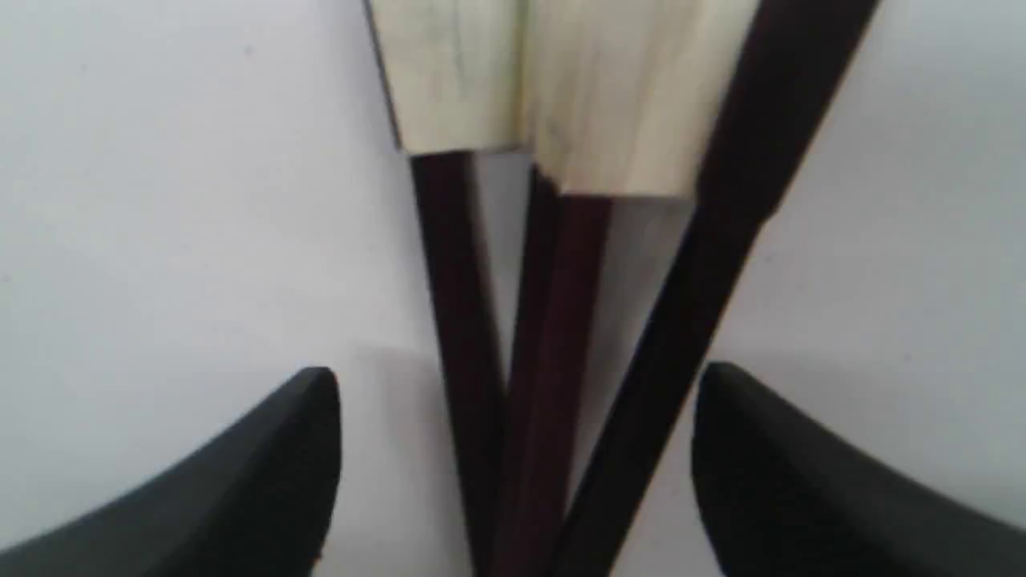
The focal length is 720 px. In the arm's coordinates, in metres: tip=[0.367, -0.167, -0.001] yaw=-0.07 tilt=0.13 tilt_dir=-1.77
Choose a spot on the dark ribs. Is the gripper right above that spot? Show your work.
Dark ribs: pixel (554, 336)
Spot straight below the gripper: (515, 421)
Gap right in the picture ≈ 0.007 m
Gap up in the picture ≈ 0.021 m
Picture right, in the arm's axes = (cos(yaw), sin(yaw)) = (cos(-0.07), sin(-0.07)) = (0.998, -0.070)
Picture up, in the arm's axes = (-sin(yaw), cos(yaw)) = (0.070, 0.998)
Move = gap right * picture right + gap up * picture up = 0.007 * (0.998, -0.070) + 0.021 * (0.070, 0.998) = (0.008, 0.020) m
Goal = tip + move = (0.367, -0.167) + (0.008, 0.020) = (0.375, -0.147) m
Length of the move = sqrt(0.008^2 + 0.020^2) = 0.022 m
Lined up (within 0.02 m)? 0.022 >= 0.02, so no
